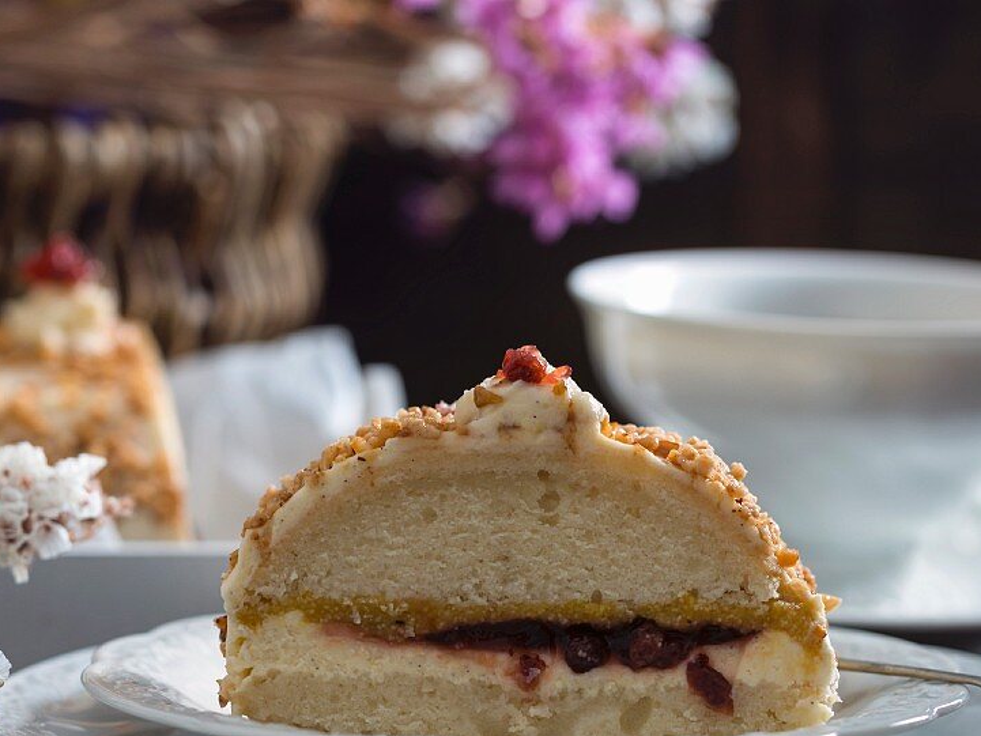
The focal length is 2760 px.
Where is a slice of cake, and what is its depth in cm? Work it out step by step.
Position in the image: (520, 581)
Endpoints: (227, 572), (825, 599)
Span in the image = sqrt((825 - 227)^2 + (599 - 572)^2) = 599 px
Real span ≈ 11.5 cm
Distance = focal length * real span / span in the image = 2760 * 11.5 / 599 = 53.0 cm
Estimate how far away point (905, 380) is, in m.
0.731
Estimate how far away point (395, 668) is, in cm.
53.8
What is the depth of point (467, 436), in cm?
52.4
